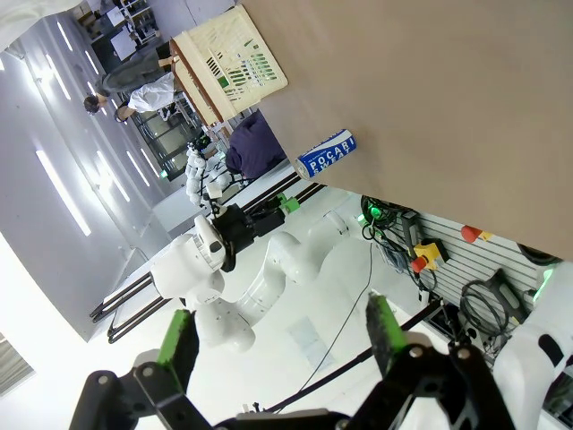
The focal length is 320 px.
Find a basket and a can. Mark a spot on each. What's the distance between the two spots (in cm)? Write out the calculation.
Basket: pixel (230, 58), depth ≈ 72.2 cm
Can: pixel (327, 154), depth ≈ 66.1 cm
Offset across the image ≈ 34.7 cm
Depth offset = 72.2 - 66.1 = 6.1 cm
Total distance = √(offset across the image² + depth offset²) = √(34.7² + 6.1²) = 35.2 cm
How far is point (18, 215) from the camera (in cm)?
198.7
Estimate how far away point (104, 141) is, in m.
5.488
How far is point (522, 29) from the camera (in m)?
0.206
